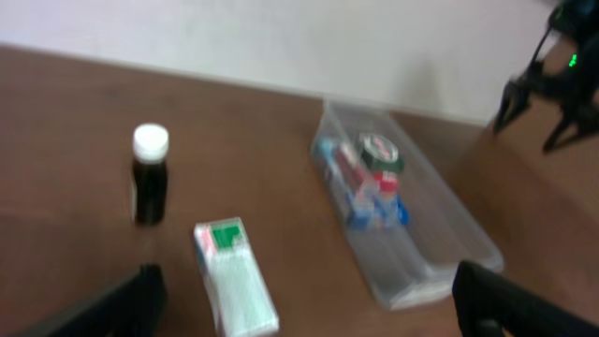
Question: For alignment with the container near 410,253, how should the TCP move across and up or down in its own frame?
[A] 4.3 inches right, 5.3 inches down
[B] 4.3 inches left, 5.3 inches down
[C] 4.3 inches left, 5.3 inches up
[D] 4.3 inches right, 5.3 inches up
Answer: A

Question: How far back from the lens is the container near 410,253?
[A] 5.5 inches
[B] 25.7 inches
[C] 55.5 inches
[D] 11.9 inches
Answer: D

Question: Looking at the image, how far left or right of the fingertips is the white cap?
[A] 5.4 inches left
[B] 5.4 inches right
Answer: A

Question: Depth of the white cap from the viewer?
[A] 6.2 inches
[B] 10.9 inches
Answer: B

